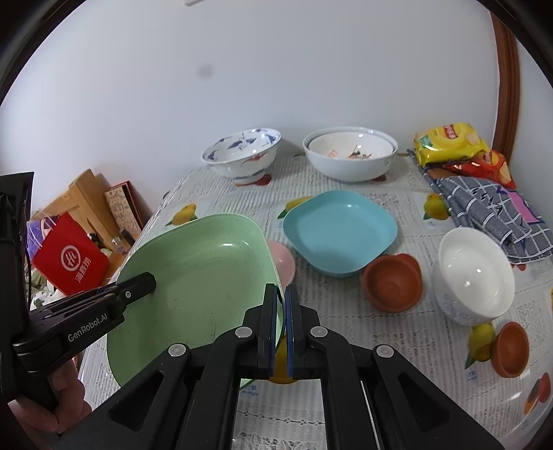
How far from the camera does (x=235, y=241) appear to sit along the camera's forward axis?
169 millimetres

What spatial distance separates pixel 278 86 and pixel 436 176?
1.331 feet

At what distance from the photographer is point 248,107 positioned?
0.455 metres

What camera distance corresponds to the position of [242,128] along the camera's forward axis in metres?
0.495

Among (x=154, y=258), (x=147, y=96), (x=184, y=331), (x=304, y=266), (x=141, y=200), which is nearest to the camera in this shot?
(x=184, y=331)

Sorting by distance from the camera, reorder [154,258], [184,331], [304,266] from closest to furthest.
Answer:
[184,331] < [154,258] < [304,266]

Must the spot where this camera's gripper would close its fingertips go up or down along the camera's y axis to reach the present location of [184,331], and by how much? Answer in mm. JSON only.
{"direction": "down", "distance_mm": 36}

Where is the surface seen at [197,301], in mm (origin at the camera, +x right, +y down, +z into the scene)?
(-64, 50, 149)

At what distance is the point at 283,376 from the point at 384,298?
13.7 cm

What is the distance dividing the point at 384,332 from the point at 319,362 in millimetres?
173

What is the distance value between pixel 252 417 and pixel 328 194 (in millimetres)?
320

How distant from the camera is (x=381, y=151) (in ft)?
1.291

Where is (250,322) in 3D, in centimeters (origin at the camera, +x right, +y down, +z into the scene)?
(-1.3, 3.7, 8.5)

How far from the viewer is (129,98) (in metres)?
0.424

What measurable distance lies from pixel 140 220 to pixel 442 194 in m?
0.930

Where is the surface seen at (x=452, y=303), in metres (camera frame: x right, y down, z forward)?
(0.165, 0.065, 0.148)

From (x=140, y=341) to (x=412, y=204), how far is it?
1.359ft

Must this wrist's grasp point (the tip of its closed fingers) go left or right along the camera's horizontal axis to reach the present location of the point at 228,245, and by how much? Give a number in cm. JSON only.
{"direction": "left", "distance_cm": 4.4}

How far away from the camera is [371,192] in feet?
1.161

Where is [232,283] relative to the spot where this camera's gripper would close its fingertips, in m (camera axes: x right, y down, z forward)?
(-0.037, -0.002, 0.022)

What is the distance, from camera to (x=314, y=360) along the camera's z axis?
66mm

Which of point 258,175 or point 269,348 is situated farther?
point 258,175

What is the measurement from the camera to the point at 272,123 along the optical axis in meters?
0.478

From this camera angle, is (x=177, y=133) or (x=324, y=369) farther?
(x=177, y=133)

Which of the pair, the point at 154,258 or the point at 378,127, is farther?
the point at 378,127

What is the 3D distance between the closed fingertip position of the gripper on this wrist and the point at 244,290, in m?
0.031

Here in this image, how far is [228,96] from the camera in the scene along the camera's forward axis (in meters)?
0.437
